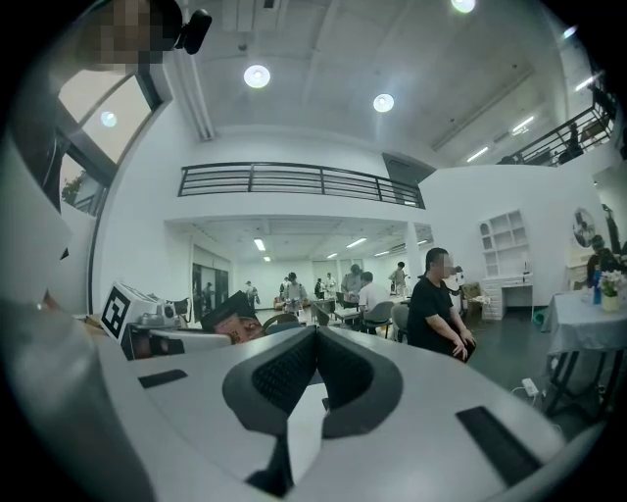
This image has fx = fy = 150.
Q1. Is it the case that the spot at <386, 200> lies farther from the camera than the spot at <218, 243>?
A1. no

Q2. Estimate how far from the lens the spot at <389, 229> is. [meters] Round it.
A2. 4.9 meters

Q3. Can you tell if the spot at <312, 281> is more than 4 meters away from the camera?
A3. yes

